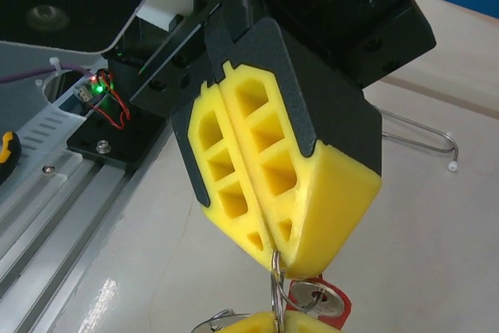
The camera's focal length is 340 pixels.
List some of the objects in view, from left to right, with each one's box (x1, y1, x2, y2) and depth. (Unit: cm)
- silver metal object: [42, 165, 56, 175], 30.3 cm
- silver metal ring: [271, 250, 324, 313], 9.5 cm
- silver metal object: [377, 108, 459, 172], 49.0 cm

